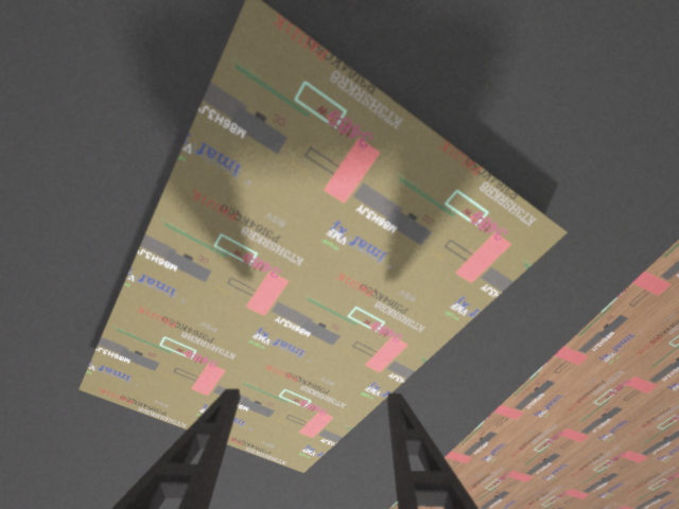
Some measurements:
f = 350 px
Estimate the distance that separates the spot at pixel <360, 242> and the book near <305, 252>. No need to be exact.
About 2 cm
Camera-to-spot at pixel <507, 352> range? No need to be exact.
About 20 cm
How far into the scene is the book near <305, 252>, counting from the camera? No need to be exact.
About 14 cm
Distance between the spot at pixel <73, 189> and the spot at pixel <599, 348> please
No need to be exact.
About 163 cm
What distance separates the spot at pixel <3, 416> from the camera? No need to be exact.
About 23 cm
